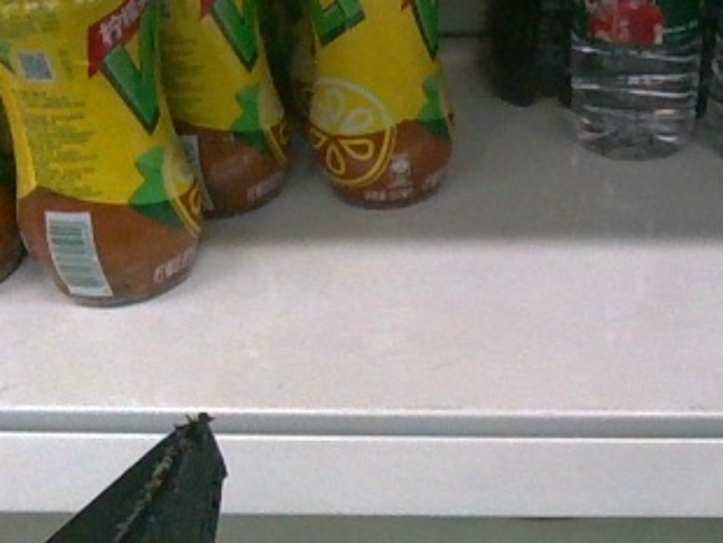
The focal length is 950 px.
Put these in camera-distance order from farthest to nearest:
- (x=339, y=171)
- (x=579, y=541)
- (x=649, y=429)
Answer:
(x=579, y=541), (x=339, y=171), (x=649, y=429)

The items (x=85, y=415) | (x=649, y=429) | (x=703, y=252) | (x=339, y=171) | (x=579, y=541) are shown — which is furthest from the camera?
(x=579, y=541)

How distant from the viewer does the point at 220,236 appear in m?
0.426

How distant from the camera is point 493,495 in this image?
0.312 meters

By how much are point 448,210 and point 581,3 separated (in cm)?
12.1

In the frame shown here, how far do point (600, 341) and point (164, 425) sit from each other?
0.156m

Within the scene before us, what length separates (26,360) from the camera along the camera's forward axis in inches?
14.21

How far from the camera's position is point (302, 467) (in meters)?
0.320

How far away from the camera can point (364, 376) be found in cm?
33.7

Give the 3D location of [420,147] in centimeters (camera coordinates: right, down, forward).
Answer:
(2.7, -5.5, 41.8)

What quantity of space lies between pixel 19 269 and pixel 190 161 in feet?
0.266

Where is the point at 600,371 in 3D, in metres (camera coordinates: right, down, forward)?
(0.085, 0.036, 0.325)

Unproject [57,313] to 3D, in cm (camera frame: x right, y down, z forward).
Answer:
(-11.6, 1.6, 38.5)

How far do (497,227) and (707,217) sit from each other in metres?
0.097

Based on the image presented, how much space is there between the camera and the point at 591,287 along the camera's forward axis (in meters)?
0.370

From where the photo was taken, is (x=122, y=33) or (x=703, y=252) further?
(x=703, y=252)

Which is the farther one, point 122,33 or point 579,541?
point 579,541

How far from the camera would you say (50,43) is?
0.324 meters

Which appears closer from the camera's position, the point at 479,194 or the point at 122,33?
the point at 122,33

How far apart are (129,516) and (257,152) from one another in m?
0.350

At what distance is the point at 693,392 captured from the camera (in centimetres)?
31.1

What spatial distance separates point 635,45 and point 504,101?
119mm

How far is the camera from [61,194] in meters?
0.354
